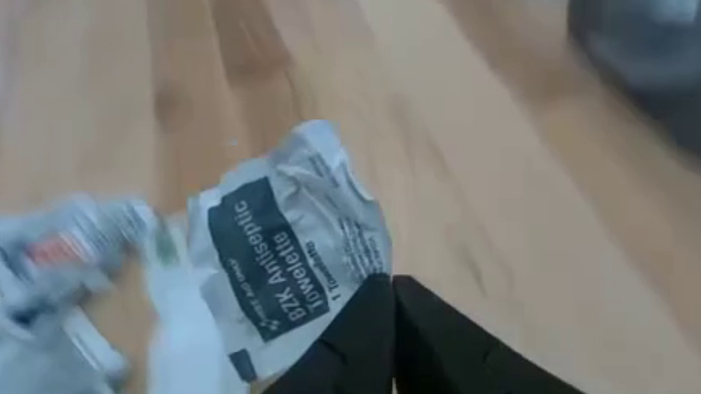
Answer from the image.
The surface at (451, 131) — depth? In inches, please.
Approx. 9.7in
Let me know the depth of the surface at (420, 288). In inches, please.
Approx. 3.9in
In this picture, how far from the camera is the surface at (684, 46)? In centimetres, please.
Approx. 24.8cm
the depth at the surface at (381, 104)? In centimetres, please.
Approx. 26.4cm
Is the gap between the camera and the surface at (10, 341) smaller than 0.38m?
Yep
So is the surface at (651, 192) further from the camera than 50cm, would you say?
Nope
